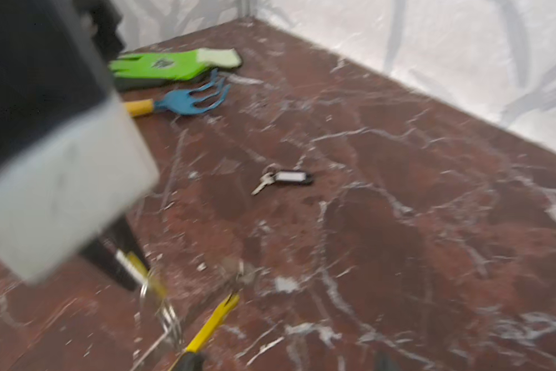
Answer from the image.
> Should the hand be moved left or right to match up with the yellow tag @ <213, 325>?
Easy: left.
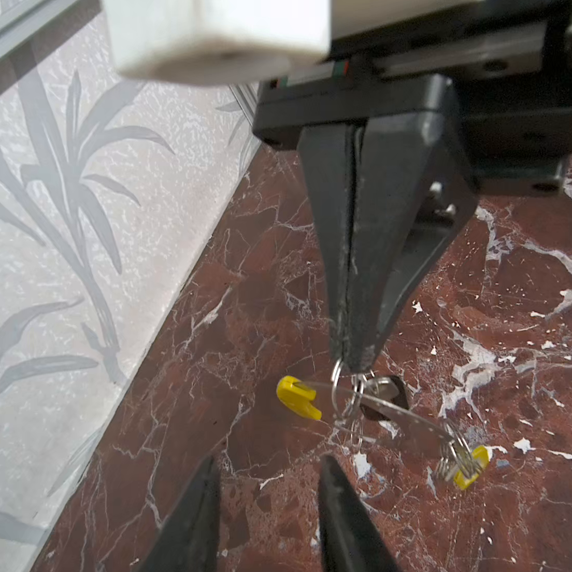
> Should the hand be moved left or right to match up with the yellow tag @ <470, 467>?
Easy: right.
